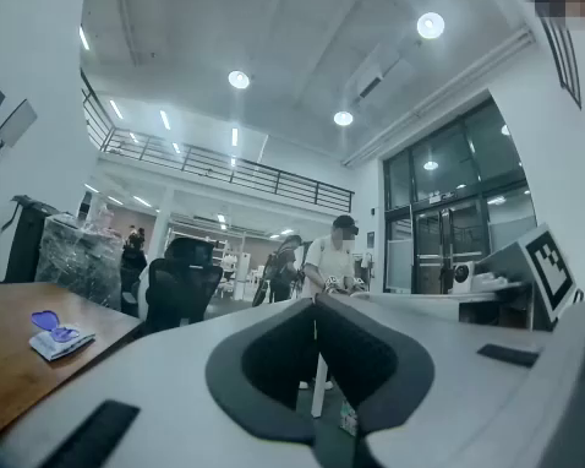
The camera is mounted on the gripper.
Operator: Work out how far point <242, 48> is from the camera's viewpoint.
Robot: 3204 millimeters
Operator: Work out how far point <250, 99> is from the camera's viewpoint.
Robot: 4573 millimeters
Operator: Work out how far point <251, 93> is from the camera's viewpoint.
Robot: 4417 millimeters
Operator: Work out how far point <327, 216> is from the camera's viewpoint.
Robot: 5419 millimeters
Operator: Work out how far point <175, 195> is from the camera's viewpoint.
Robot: 4229 millimeters
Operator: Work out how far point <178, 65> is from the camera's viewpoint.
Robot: 3557 millimeters
